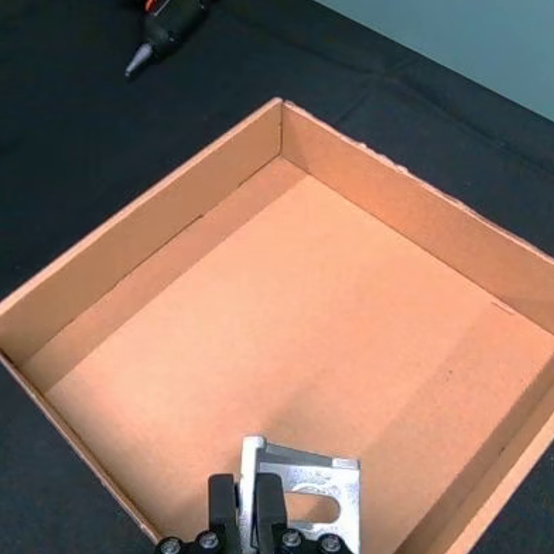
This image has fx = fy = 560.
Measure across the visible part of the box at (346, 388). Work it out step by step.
Physical size ≈ 19.9 cm
Edge pixels: (116, 215), (501, 505)
Apparent size = sqrt((501 - 116)^2 + (505 - 215)^2) = 482 px
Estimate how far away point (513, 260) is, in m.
0.256
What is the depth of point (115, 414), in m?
0.259
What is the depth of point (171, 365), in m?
0.270
